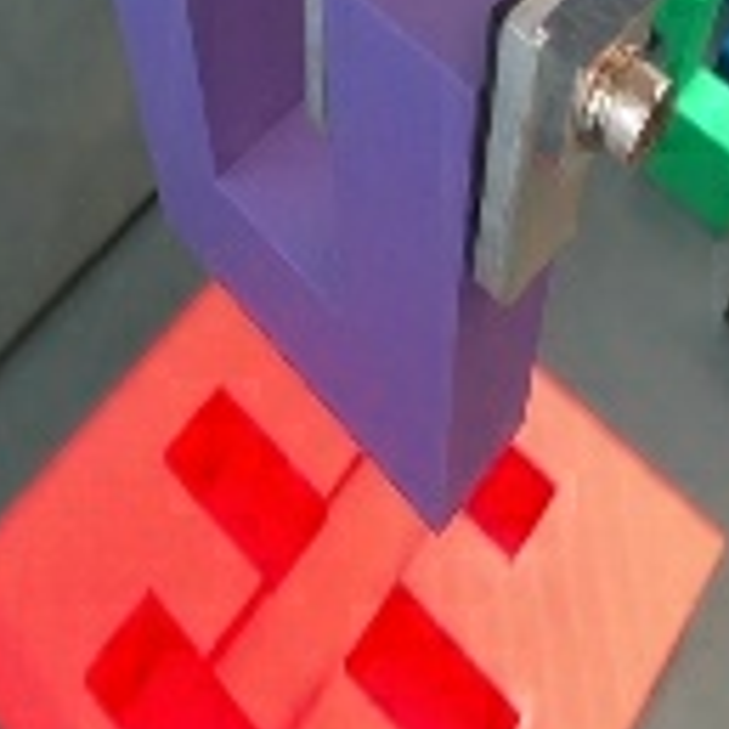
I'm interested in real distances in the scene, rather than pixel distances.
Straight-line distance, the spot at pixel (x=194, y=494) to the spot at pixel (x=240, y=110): 22.9 centimeters.
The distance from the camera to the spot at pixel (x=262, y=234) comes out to 20.4 centimeters.
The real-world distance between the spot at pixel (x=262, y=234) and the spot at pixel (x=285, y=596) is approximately 18.4 centimeters.
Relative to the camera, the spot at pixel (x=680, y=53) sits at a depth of 45.1 centimeters.
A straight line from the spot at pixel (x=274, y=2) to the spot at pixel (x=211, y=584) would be 20.6 centimeters long.
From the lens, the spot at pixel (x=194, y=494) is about 41.0 centimeters away.
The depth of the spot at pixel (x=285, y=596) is 36.2 centimeters.
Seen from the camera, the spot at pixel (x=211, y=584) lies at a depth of 35.4 centimeters.
